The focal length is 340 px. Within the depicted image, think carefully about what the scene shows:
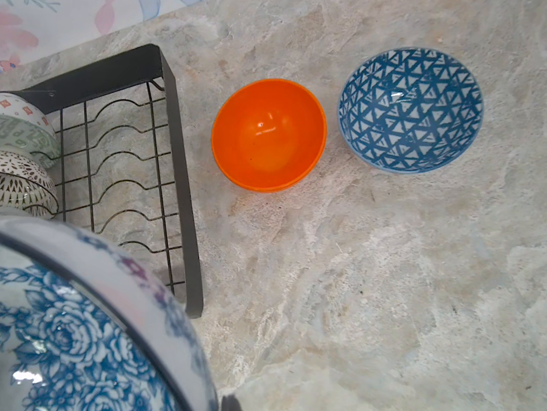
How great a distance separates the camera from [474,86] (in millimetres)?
340

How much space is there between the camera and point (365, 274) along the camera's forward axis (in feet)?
1.168

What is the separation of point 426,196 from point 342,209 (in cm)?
8.0

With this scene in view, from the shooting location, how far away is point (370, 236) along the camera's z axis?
36.6cm

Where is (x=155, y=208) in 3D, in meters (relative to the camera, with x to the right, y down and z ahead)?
(-0.141, 0.003, 0.380)

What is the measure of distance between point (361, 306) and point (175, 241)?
201mm

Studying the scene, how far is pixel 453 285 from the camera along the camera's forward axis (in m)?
0.348

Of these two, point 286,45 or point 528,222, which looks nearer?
point 528,222

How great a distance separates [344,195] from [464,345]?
0.537 ft

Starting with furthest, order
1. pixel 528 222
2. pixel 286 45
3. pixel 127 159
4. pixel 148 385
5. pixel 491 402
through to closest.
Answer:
1. pixel 286 45
2. pixel 127 159
3. pixel 528 222
4. pixel 491 402
5. pixel 148 385

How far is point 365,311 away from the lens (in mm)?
346

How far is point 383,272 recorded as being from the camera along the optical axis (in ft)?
1.165

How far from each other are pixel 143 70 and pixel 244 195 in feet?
0.627

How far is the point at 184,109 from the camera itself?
0.427 m

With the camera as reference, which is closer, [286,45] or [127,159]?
[127,159]

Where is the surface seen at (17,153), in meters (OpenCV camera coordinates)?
(-0.280, -0.054, 0.328)

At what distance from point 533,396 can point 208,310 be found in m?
0.286

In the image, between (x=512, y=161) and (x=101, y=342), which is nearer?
(x=101, y=342)

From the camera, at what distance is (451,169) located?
14.98 inches

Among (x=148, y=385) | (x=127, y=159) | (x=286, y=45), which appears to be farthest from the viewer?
(x=286, y=45)

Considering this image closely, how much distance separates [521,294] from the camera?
1.125 feet

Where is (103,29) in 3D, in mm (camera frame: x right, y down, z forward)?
(-257, -248, 484)

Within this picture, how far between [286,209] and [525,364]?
237 millimetres
